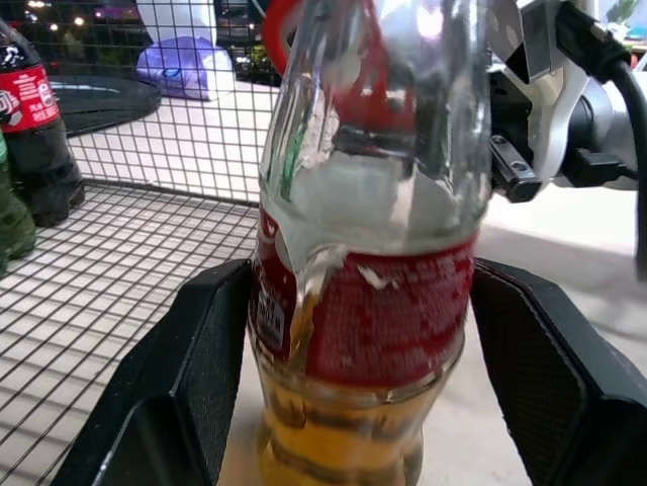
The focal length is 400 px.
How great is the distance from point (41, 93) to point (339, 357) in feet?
0.927

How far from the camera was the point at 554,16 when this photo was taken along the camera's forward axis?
13.6 centimetres

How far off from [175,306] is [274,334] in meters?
0.022

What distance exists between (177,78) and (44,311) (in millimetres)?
519

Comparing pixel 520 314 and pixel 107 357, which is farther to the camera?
pixel 107 357

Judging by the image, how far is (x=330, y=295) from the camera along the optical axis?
0.252 ft

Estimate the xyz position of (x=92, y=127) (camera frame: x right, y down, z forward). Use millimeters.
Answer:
(-268, -139, 465)

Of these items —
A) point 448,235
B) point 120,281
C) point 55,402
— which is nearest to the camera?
point 448,235

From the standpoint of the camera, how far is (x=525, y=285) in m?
0.079

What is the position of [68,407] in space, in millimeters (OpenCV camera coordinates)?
(-99, 64, 156)

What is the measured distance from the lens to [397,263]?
2.91 inches

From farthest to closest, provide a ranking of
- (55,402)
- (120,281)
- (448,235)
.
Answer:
(120,281) > (55,402) > (448,235)

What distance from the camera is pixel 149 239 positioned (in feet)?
0.885

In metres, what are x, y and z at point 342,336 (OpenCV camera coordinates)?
(0.004, 0.018, 0.079)

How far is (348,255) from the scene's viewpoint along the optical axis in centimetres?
7.4

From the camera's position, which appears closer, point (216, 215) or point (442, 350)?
point (442, 350)

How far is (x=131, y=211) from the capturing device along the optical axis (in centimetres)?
30.5

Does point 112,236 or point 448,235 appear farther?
point 112,236

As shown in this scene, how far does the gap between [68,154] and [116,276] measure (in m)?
0.118

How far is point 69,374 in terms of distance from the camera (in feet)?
0.557

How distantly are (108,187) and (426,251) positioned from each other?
1.109 feet

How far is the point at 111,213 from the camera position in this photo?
11.82 inches

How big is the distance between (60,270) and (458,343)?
0.238m
